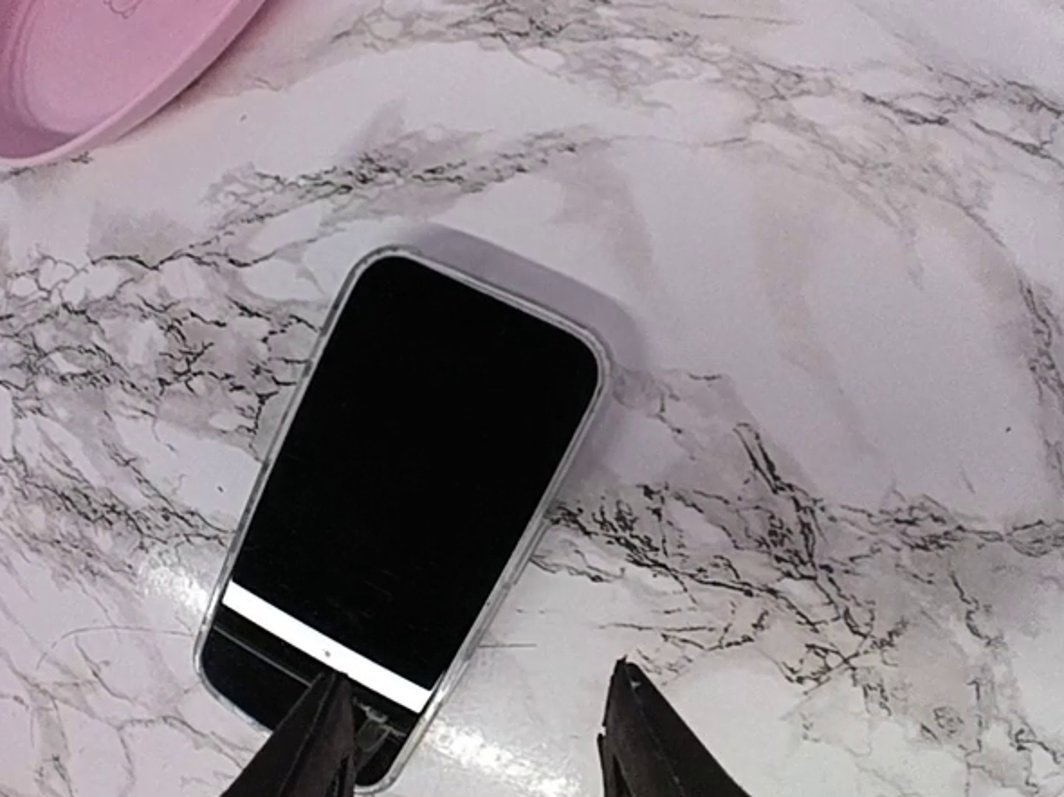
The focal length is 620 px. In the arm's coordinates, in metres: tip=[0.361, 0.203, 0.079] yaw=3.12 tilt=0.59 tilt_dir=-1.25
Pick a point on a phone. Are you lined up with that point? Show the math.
Phone: pixel (440, 413)
Going straight down, the gripper lands at: (533, 603)
Gap right in the picture ≈ -0.021 m
Gap up in the picture ≈ 0.052 m
Picture right, in the arm's axes = (cos(yaw), sin(yaw)) = (cos(3.12), sin(3.12)) = (-1.000, 0.022)
Picture up, in the arm's axes = (-sin(yaw), cos(yaw)) = (-0.022, -1.000)
Move = gap right × picture right + gap up × picture up = -0.021 × (-1.000, 0.022) + 0.052 × (-0.022, -1.000) = (0.020, -0.052) m
Goal = tip + move = (0.361, 0.203) + (0.020, -0.052) = (0.381, 0.151) m
Distance to move = √(0.020² + (-0.052)²) = 0.056 m
Lined up (within 0.02 m)? 0.056 ≥ 0.02, so no
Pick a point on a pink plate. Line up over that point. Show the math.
Pink plate: pixel (76, 58)
Going straight down, the gripper lands at: (533, 603)
Gap right in the picture ≈ -0.193 m
Gap up in the picture ≈ 0.213 m
Picture right, in the arm's axes = (cos(yaw), sin(yaw)) = (cos(3.12), sin(3.12)) = (-1.000, 0.022)
Picture up, in the arm's axes = (-sin(yaw), cos(yaw)) = (-0.022, -1.000)
Move = gap right × picture right + gap up × picture up = -0.193 × (-1.000, 0.022) + 0.213 × (-0.022, -1.000) = (0.188, -0.217) m
Goal = tip + move = (0.361, 0.203) + (0.188, -0.217) = (0.549, -0.014) m
Distance to move = √(0.188² + (-0.217)²) = 0.287 m
Lined up already (within 0.02 m)? 0.287 ≥ 0.02, so no
